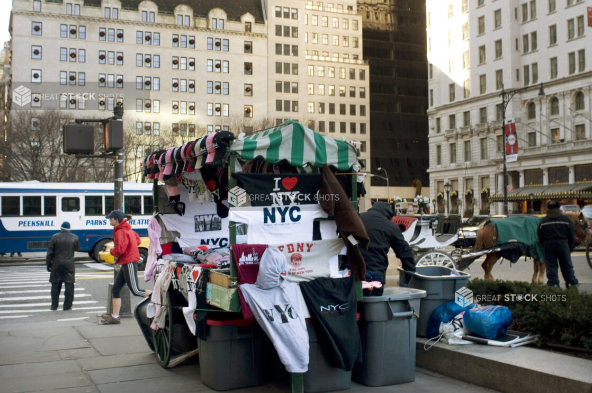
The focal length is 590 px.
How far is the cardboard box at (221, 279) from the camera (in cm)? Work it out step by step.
Edges: (209, 275), (237, 284)
Real size ~ 32.1 cm
Size in pixels = sqrt((237 - 209)**2 + (284 - 275)**2) = 29 px
Distance = focal length * real size / size in pixels = 590 * 32.1 / 29 = 653.1 cm
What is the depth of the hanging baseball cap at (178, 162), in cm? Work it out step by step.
Edges: (178, 146), (178, 174)
Real size ~ 36.1 cm
Size in pixels = 174 - 146 = 28 px
Distance = focal length * real size / size in pixels = 590 * 36.1 / 28 = 760.7 cm
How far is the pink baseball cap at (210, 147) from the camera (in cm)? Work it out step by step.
Edges: (210, 132), (209, 163)
Real size ~ 33.2 cm
Size in pixels = sqrt((210 - 209)**2 + (163 - 132)**2) = 31 px
Distance = focal length * real size / size in pixels = 590 * 33.2 / 31 = 631.9 cm
